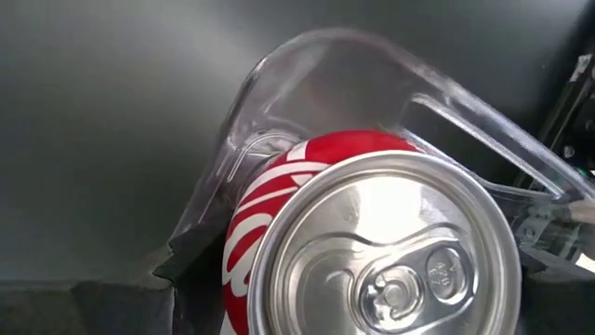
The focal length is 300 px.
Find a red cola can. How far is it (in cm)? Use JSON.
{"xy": [370, 251], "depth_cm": 6.9}
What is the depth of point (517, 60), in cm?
23.2
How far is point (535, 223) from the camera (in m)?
0.22
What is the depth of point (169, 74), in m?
0.17
